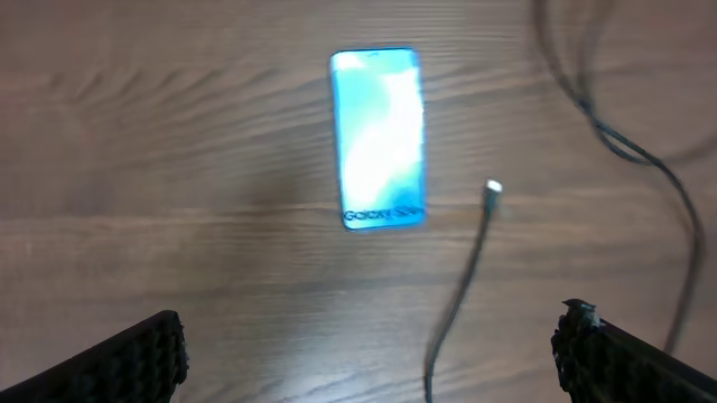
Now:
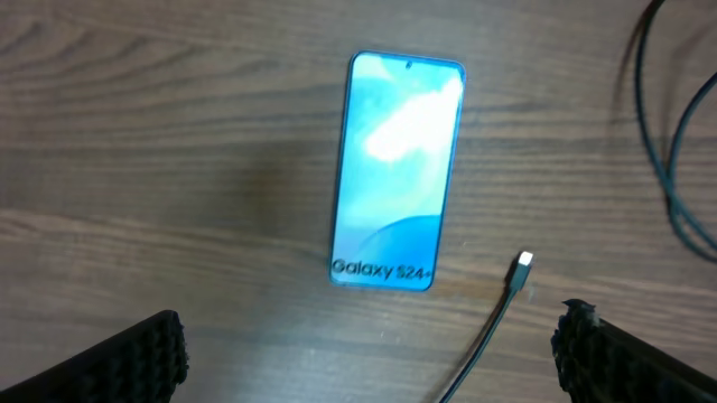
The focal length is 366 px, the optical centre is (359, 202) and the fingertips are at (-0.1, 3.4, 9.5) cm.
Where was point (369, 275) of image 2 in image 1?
[374, 219]
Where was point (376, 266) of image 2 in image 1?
[378, 211]
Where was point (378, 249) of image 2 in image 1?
[377, 197]
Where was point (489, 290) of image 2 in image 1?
[470, 217]
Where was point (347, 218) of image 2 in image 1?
[349, 177]
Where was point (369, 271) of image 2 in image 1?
[373, 215]
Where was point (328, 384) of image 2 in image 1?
[360, 317]
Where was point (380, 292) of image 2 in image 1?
[386, 231]
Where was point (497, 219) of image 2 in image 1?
[464, 159]
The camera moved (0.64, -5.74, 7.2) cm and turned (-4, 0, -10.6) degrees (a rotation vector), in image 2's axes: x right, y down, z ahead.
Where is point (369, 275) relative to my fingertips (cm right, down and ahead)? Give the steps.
Match in image 1: (374, 219)
Lens distortion: small
Without the rotation = (374, 219) rotated by (4, 0, 10.6) degrees = (373, 196)
Parallax in y = 196 - 275 = -79 px
Pixels from centre = 196 - 202 = -6 px
Depth = (focal length * move down - pixels from centre * move ahead) / parallax = (366 * (-5.74) - (-6) * 7.2) / (-79) = (-2100.84 - (-43.2)) / (-79) = -2057.64 / (-79) = 26.0 cm
Right of the camera = (x - centre x) * depth / focal length = (369 - 359) * 26.0 / 366 = 0.7 cm
Down from the camera = (y - centre y) * depth / focal length = (275 - 202) * 26.0 / 366 = 5.2 cm
Offset = (right, down, depth) - fingertips = (0.7, 5.2, 26.0) - (-0.1, 3.4, 9.5) = (0.8, 1.8, 16.5) cm
Would closing now pinch that exact spot? no
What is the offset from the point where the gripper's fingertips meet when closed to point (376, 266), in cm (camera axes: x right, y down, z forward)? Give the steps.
Match in image 1: (378, 211)
Lens distortion: small
Without the rotation = (378, 211) rotated by (4, 0, 10.6) degrees = (378, 189)
Parallax in y = 189 - 266 = -77 px
Pixels from centre = 189 - 202 = -13 px
Depth = (focal length * move down - pixels from centre * move ahead) / parallax = (366 * (-5.74) - (-13) * 7.2) / (-77) = (-2100.84 - (-93.6)) / (-77) = -2007.24 / (-77) = 26.1 cm
Right of the camera = (x - centre x) * depth / focal length = (376 - 359) * 26.1 / 366 = 1.2 cm
Down from the camera = (y - centre y) * depth / focal length = (266 - 202) * 26.1 / 366 = 4.6 cm
Offset = (right, down, depth) - fingertips = (1.2, 4.6, 26.1) - (-0.1, 3.4, 9.5) = (1.3, 1.2, 16.6) cm
Would closing now pinch that exact spot? no
